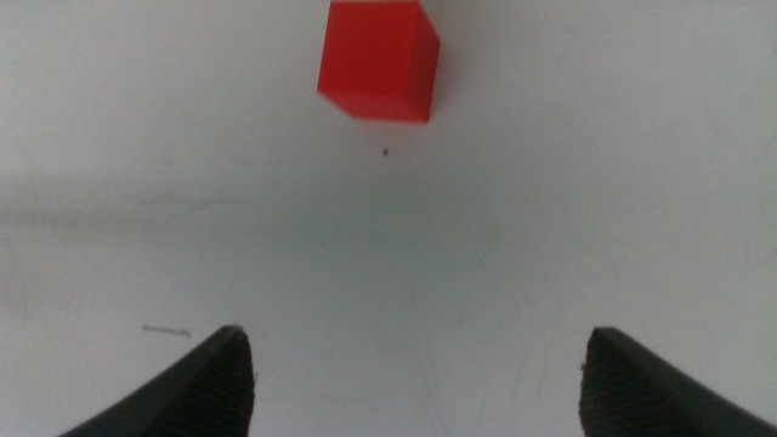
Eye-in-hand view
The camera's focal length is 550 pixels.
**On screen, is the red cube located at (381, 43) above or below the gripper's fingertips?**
above

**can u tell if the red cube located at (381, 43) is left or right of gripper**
left

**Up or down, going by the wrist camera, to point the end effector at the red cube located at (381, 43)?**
up

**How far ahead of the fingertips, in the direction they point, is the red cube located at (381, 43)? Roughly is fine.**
20cm

